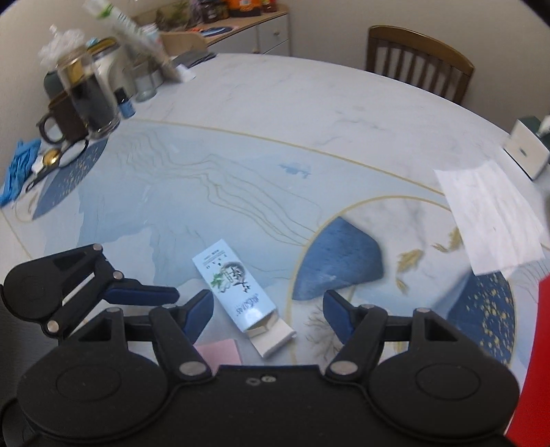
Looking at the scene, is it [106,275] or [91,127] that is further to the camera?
[91,127]

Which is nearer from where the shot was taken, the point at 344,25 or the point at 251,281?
the point at 251,281

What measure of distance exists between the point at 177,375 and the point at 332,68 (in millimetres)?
553

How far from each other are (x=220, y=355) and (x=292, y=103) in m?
0.353

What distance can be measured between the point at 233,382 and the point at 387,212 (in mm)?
236

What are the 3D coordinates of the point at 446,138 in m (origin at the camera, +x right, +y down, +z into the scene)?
(0.273, -0.149, 0.305)

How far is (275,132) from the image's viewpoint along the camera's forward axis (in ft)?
1.045

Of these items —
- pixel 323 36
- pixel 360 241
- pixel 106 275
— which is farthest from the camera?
pixel 323 36

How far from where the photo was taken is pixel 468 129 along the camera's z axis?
1.055 ft

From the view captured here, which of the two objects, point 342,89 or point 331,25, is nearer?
point 342,89

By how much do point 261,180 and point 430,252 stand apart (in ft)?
0.631

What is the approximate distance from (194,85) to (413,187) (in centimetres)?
42.8

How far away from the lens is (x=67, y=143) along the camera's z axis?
380mm

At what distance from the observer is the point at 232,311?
0.561 ft

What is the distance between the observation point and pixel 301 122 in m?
0.329

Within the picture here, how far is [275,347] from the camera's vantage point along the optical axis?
16.3 centimetres

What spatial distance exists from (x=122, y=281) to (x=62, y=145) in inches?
18.06

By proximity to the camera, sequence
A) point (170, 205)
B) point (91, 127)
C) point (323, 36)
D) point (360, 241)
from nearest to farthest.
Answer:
point (360, 241)
point (170, 205)
point (91, 127)
point (323, 36)

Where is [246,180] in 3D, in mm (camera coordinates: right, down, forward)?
(-24, -60, 275)

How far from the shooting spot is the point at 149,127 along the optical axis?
14.15 inches

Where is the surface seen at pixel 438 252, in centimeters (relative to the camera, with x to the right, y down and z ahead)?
(16.8, 1.7, 21.3)

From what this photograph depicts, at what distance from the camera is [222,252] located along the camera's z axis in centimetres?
19.4

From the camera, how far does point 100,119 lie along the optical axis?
1.146 ft
